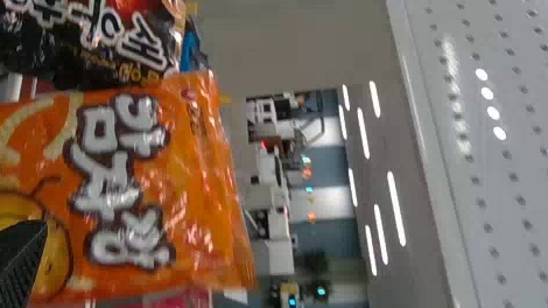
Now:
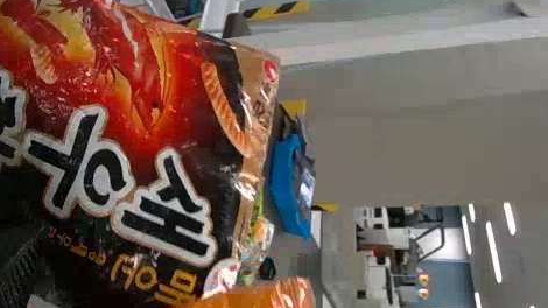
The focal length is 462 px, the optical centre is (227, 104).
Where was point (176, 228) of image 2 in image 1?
[146, 51]
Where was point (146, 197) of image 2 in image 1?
[130, 36]
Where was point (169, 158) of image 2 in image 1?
[138, 17]
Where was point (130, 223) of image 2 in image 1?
[125, 48]
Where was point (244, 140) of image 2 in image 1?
[174, 9]
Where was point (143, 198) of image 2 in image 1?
[129, 37]
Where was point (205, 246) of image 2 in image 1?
[161, 61]
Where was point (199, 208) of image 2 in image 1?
[156, 42]
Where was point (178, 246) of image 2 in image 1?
[149, 60]
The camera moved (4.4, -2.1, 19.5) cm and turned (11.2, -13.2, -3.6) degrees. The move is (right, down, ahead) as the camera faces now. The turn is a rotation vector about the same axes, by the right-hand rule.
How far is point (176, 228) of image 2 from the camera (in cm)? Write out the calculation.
In image 1: (146, 51)
Lens distortion: small
With the camera's turn undone = (146, 51) rotated by (-11.2, 13.2, 3.6) degrees = (254, 140)
Shift in y = 140 − 228 = -88 px
Pixels from centre = 140 − 104 = 36 px
Depth = (focal length × move down − pixels from centre × move ahead) ÷ shift = (462 × (-2.1) − 36 × 19.5) ÷ (-88) = (-970.2 − 702) ÷ (-88) = -1672.2 ÷ (-88) = 19.0 cm
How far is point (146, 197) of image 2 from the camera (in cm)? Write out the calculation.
In image 1: (130, 36)
Lens distortion: small
With the camera's turn undone = (130, 36) rotated by (-11.2, 13.2, 3.6) degrees = (240, 125)
Shift in x = 240 − 146 = 94 px
Pixels from centre = 240 − 227 = 13 px
Depth = (focal length × move right − pixels from centre × move ahead) ÷ shift = (462 × 4.4 − 13 × 19.5) ÷ 94 = (2032.8 − 253.5) ÷ 94 = 1779.3 ÷ 94 = 18.9 cm
